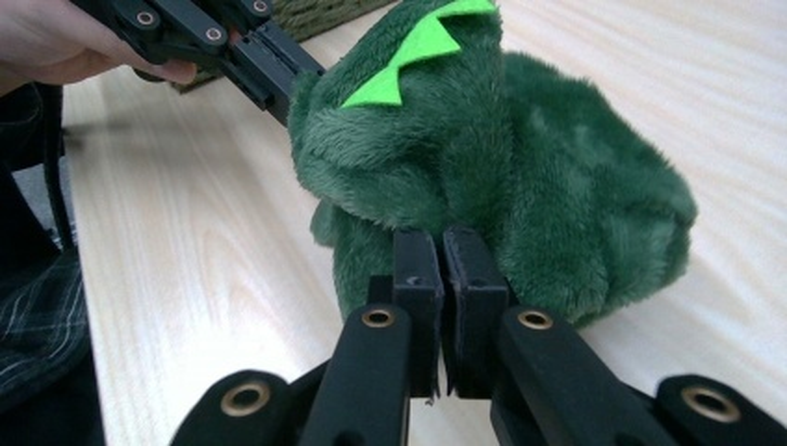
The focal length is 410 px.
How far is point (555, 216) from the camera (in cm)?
11.9
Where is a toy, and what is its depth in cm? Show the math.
Position in the image: (520, 177)
Endpoints: (293, 154), (671, 167)
Size in pixels = √((671 − 293)² + (167 − 154)²) = 378 px
Real size ≈ 11.5 cm
Distance from the camera = focal length × real size / size in pixels = 410 × 11.5 / 378 = 12.5 cm
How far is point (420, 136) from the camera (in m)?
0.103
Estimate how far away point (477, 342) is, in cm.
7.5
